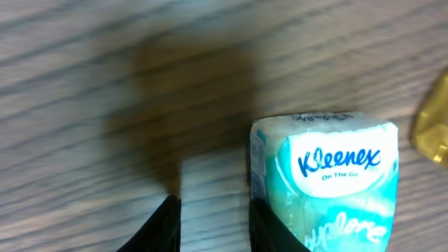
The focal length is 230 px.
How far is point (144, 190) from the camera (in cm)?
10.0
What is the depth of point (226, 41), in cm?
8.6
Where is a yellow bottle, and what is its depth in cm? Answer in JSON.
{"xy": [430, 132], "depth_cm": 10.7}
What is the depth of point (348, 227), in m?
0.08
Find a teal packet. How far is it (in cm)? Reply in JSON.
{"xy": [324, 154], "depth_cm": 7.4}
